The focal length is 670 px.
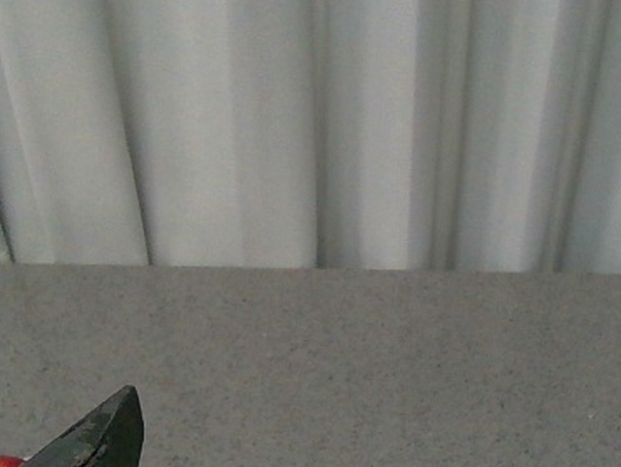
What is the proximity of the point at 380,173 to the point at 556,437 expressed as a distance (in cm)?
29.0

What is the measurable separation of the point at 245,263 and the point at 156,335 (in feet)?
0.435

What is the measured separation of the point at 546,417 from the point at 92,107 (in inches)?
18.04

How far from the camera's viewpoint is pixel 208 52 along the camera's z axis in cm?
57.5

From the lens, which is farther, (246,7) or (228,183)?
(228,183)

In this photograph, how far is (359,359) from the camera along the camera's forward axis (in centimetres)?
55.0

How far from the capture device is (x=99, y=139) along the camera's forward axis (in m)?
0.617

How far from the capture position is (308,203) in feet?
2.186

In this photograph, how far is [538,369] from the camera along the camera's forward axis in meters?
0.534

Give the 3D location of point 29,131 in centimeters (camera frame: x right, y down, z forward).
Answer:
(-24.9, -9.0, 60.7)

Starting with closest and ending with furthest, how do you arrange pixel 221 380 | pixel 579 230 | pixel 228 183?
1. pixel 221 380
2. pixel 228 183
3. pixel 579 230

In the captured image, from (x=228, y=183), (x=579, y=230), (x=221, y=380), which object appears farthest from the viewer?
(x=579, y=230)

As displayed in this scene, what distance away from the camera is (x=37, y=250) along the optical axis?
697 mm

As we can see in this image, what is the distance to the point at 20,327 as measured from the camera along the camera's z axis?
1.988 ft

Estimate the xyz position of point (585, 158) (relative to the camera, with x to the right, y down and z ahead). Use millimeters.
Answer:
(279, -77, 665)

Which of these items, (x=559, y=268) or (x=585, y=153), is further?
(x=559, y=268)

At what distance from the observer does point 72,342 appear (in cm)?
58.6

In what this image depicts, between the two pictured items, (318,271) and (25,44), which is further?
(318,271)

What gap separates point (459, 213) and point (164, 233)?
0.306 m

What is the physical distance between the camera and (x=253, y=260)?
2.241ft

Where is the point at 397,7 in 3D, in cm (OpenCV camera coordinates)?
(7.3, -18.8, 55.6)

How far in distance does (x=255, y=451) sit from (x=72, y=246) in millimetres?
324

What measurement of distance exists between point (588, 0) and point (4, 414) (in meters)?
0.586
